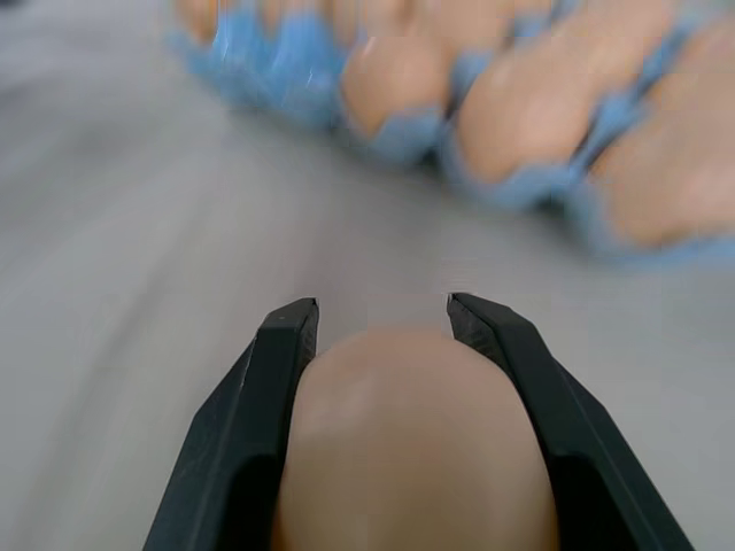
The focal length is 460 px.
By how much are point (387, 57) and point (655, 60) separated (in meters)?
0.108

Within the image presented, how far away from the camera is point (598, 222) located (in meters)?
0.140

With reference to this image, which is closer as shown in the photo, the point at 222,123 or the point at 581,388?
the point at 581,388

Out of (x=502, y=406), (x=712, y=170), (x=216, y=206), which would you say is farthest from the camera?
(x=216, y=206)

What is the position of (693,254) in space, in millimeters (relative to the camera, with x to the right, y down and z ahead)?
(102, -6, 136)

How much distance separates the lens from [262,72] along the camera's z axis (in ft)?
0.653

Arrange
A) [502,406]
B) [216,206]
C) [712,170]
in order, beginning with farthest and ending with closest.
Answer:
[216,206] > [712,170] > [502,406]

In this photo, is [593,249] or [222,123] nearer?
[593,249]

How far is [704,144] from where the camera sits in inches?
4.97

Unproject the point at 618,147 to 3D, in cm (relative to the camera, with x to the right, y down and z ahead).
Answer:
(8.0, -3.9, 13.8)

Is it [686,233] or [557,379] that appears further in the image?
[686,233]

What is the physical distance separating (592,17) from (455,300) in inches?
5.91

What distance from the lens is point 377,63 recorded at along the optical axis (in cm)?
15.9

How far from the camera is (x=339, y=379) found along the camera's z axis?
0.212ft

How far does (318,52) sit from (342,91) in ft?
0.188

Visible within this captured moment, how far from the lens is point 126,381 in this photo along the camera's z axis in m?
0.133

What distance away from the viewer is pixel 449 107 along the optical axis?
0.553ft

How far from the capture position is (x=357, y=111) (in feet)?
0.550

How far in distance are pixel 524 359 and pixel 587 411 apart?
0.011 metres

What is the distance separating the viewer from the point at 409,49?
0.525 ft

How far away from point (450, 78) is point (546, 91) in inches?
1.56

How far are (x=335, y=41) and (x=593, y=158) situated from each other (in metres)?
0.132

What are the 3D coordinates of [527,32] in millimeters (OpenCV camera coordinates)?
(73, -105, 193)
